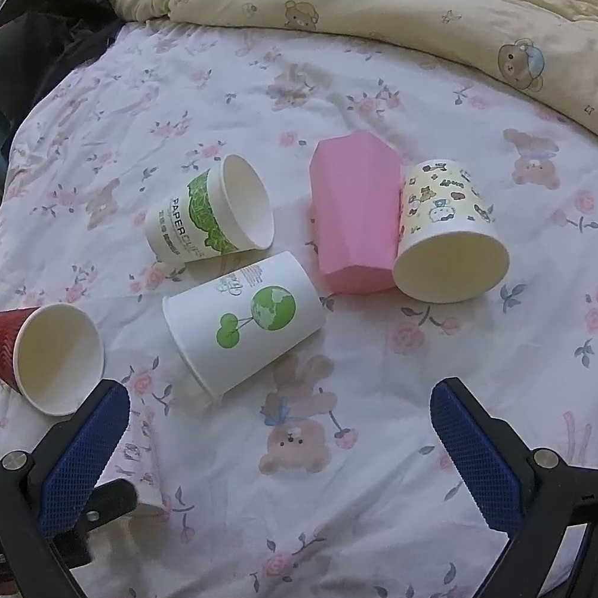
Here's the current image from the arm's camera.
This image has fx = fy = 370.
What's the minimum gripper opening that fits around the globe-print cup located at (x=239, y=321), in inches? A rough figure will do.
2 in.
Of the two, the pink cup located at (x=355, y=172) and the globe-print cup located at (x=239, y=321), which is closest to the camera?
The globe-print cup.
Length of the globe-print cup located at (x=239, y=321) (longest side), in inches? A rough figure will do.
3 in.
